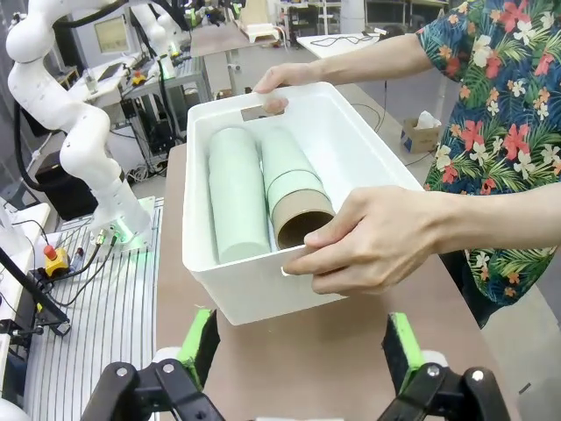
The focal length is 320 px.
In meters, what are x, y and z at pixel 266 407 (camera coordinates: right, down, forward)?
(-0.024, 0.303, 0.453)

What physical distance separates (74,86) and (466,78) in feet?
9.77

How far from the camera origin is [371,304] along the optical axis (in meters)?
0.56

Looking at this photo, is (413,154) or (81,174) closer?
(81,174)

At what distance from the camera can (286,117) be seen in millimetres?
576

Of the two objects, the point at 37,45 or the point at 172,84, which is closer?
the point at 37,45

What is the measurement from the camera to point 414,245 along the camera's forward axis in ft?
0.81

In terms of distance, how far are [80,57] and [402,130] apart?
4953 millimetres

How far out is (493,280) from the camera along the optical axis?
21.60 inches

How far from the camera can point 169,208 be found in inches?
32.12

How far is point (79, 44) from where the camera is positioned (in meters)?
3.85

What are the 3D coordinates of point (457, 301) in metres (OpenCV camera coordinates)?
(0.345, 0.158, 0.540)

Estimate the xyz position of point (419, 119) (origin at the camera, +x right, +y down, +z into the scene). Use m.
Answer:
(1.137, -0.828, 2.336)

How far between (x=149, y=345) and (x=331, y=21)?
5.21 m

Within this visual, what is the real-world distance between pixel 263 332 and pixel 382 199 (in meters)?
0.39

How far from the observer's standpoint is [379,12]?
175.4cm

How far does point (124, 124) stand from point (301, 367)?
240.4 cm

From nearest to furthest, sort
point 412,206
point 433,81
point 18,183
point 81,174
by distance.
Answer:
point 412,206, point 81,174, point 18,183, point 433,81

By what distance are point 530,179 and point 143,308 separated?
0.91 m

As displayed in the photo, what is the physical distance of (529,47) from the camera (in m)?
0.33

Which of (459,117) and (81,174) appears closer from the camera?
(459,117)

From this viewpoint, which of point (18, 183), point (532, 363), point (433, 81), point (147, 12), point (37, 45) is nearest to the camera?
point (37, 45)

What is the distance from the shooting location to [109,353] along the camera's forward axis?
675mm
